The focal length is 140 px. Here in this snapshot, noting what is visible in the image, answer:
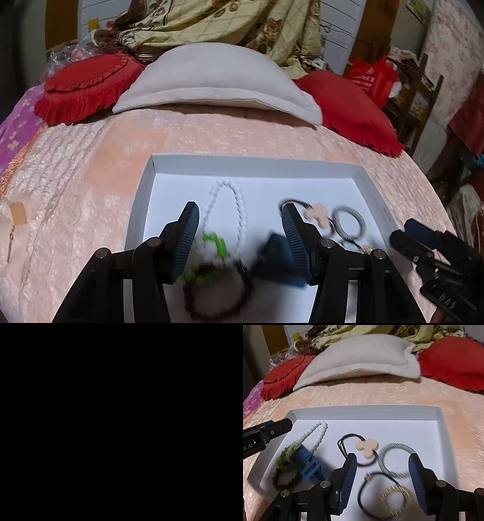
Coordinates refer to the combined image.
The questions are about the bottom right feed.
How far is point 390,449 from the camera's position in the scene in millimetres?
211

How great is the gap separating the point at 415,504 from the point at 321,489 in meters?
0.128

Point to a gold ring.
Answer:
[394, 502]

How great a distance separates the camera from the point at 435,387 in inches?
12.29

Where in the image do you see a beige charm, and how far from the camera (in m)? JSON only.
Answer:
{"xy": [368, 448], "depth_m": 0.215}

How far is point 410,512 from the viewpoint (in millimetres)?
137

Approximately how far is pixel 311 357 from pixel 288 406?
1.073ft

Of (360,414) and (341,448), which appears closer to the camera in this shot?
(341,448)

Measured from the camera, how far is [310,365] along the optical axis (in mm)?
445

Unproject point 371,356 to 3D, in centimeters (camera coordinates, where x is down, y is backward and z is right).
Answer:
(-18.0, -34.6, 1.7)

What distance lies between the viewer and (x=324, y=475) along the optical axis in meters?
0.168

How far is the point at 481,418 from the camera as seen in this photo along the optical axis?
8.24 inches

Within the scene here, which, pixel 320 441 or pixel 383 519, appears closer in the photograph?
pixel 383 519

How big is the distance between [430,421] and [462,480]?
0.124 metres

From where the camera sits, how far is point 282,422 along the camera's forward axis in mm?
163

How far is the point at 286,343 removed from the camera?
41.96 inches

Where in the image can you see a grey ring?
(397, 461)

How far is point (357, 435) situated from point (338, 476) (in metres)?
0.159

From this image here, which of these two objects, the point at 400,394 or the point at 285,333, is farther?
the point at 285,333

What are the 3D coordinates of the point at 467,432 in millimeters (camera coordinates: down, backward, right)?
(17, -197, 182)

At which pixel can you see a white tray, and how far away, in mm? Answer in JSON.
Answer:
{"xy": [442, 433], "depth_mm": 196}
